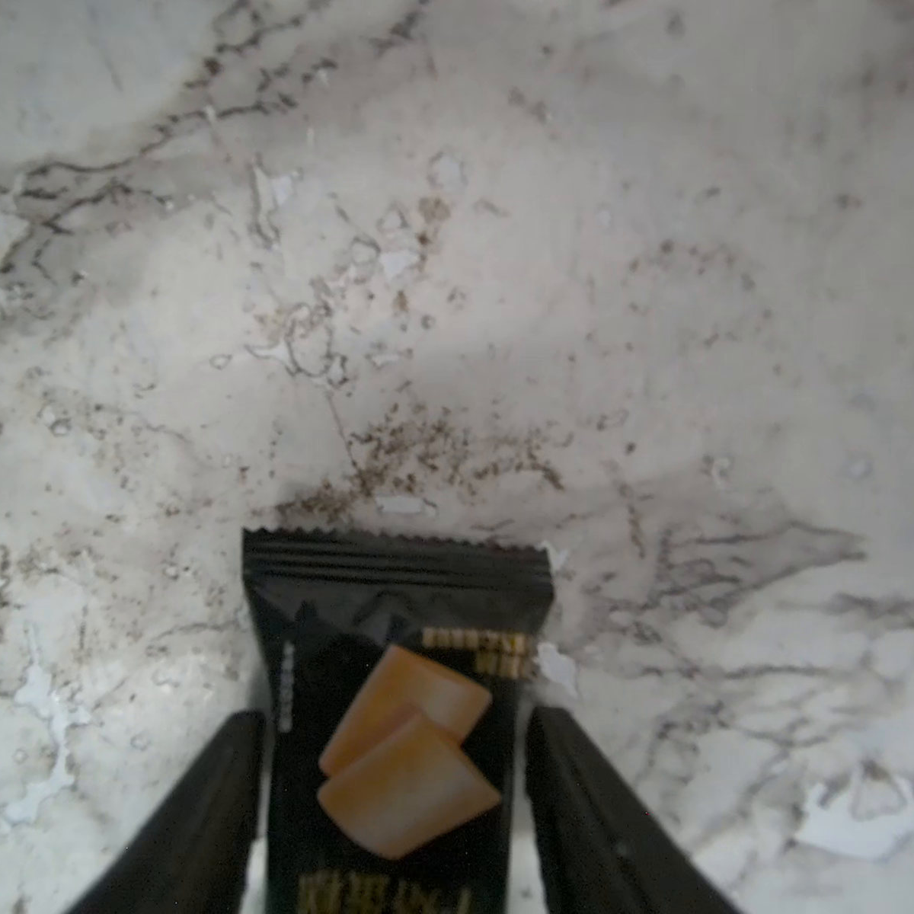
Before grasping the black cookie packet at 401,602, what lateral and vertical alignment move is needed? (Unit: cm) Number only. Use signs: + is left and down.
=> [-0.2, -2.9]
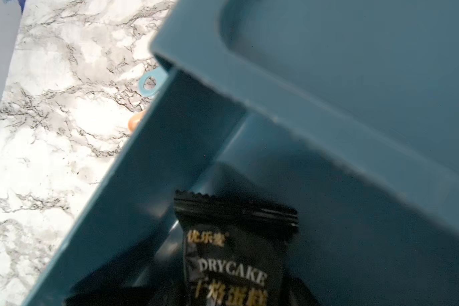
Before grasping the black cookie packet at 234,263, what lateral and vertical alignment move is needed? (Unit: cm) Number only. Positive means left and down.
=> [-0.3, -2.2]
